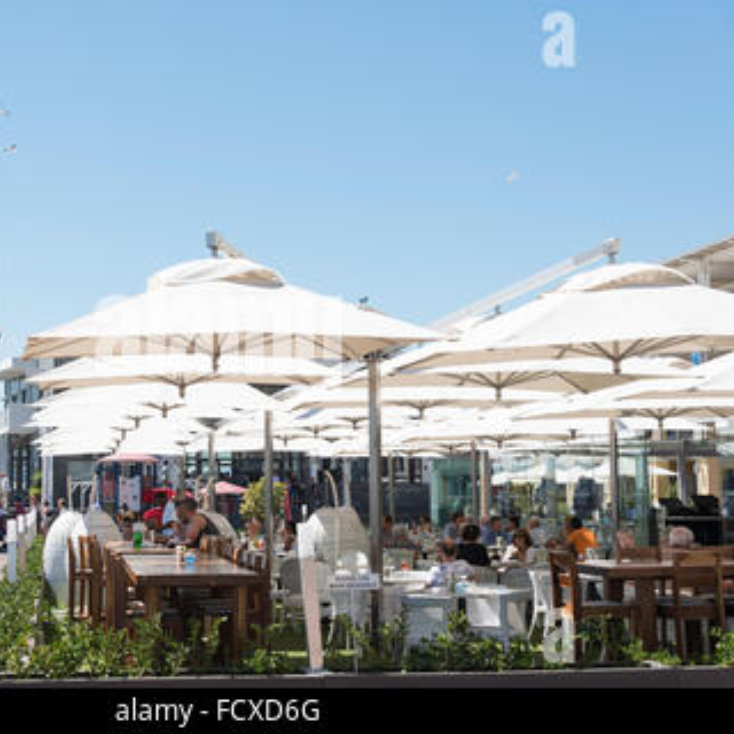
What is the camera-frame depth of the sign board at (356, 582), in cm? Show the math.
Opposite edges: (330, 582), (381, 582)
Actual size across the line of sight ≈ 38.0 cm
Size in the image = 381 − 330 = 51 px
Focal length ≈ 1400 px
Depth = focal length × actual size ÷ size in the image = 1400 × 38.0 ÷ 51 = 1043.1 cm
